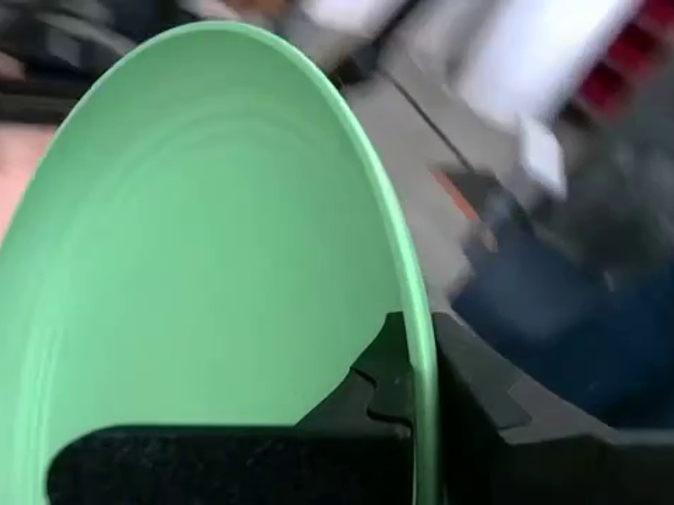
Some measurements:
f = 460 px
Query: How much distance separates the camera from the spot at pixel (496, 400), in centimetres?
Result: approximately 6.3 centimeters
Query: How far is the spot at pixel (209, 373) from where the picture was taken, in centimetres?
Result: approximately 16.0 centimeters
Query: the depth at the spot at pixel (218, 258), in centimetres?
Result: approximately 16.3 centimeters
Query: Depth of the spot at pixel (281, 58) from the viewer, in centimetres?
Result: approximately 12.6 centimeters
